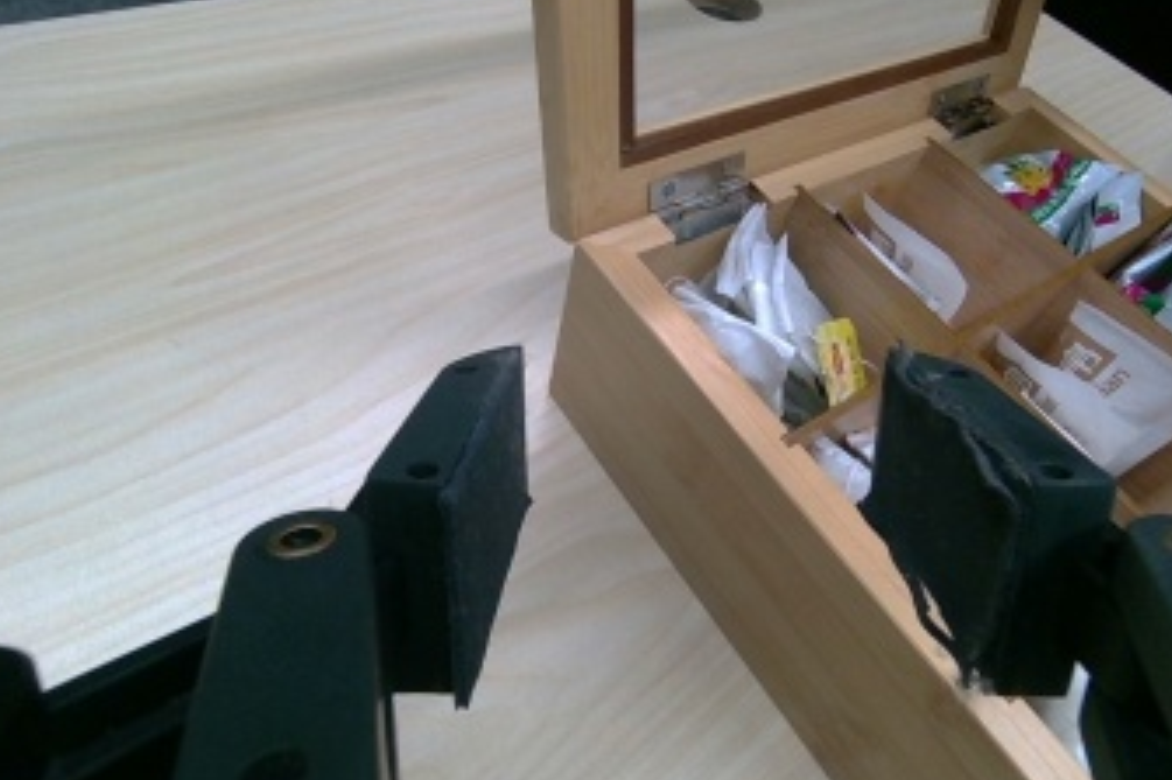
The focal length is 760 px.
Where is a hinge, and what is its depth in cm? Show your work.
Location: (697, 197)
Edges: (692, 169), (712, 228)
Span in pixels = sqrt((712 - 692)**2 + (228 - 169)**2) = 62 px
Real span ~ 1.9 cm
Depth = focal length * real span / span in pixels = 760 * 1.9 / 62 = 23.3 cm
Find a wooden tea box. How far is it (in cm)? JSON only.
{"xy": [802, 92], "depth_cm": 25.0}
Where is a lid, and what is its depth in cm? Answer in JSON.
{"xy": [725, 54], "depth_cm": 43.2}
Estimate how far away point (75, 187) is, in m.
0.283
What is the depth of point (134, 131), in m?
0.307
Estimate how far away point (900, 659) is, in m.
0.164
